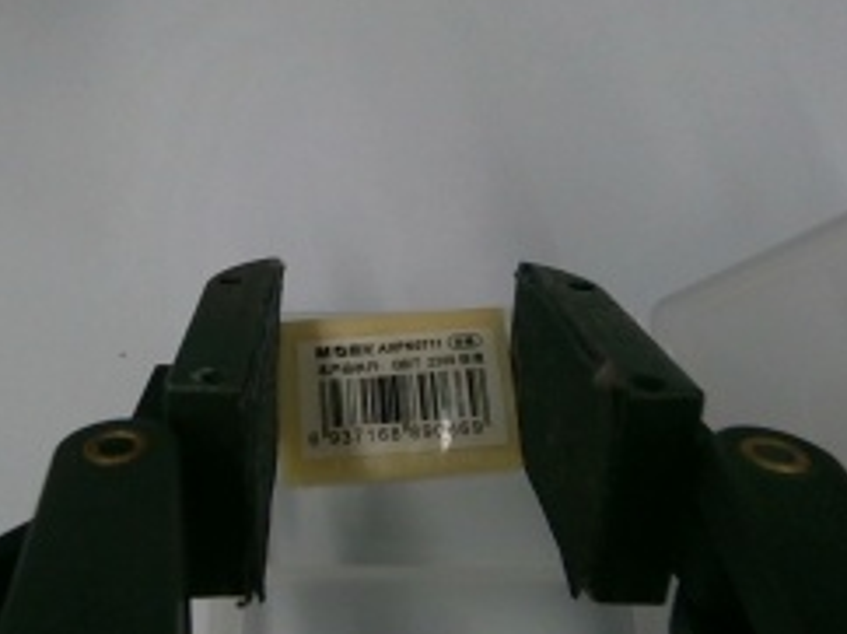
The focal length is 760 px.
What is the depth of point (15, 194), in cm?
17.1
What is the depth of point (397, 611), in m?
0.131
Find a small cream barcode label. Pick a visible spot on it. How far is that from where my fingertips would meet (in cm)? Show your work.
Where the fingertips would meet: pixel (381, 310), depth ≈ 11.2 cm
Small cream barcode label: pixel (397, 387), depth ≈ 8.7 cm
Ahead = object depth - fingertip depth = 8.7 - 11.2 = -2.5 cm
Right of the fingertips ≈ 0.0 cm
Down from the fingertips ≈ 0.7 cm
Distance = √(ahead² + right² + down²) = √((-2.5)² + 0.0² + 0.7²) = 2.6 cm
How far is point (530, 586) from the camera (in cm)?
13.2
